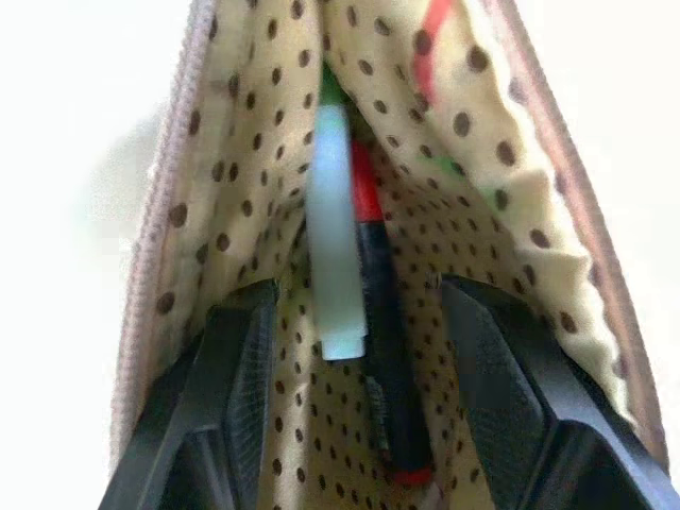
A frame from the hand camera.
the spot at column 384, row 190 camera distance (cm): 12
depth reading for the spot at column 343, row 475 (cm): 12
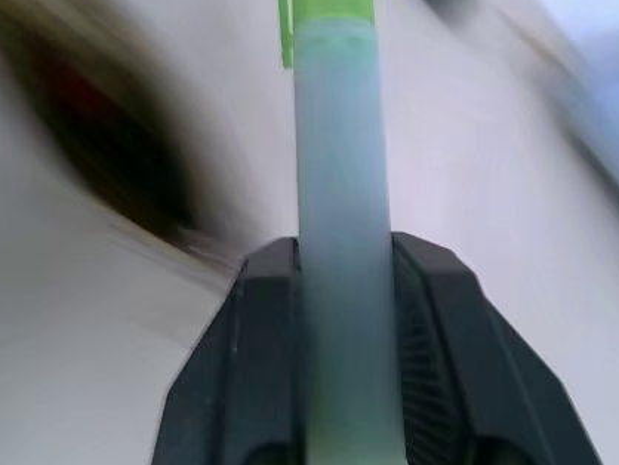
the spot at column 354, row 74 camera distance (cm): 10
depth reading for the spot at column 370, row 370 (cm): 8
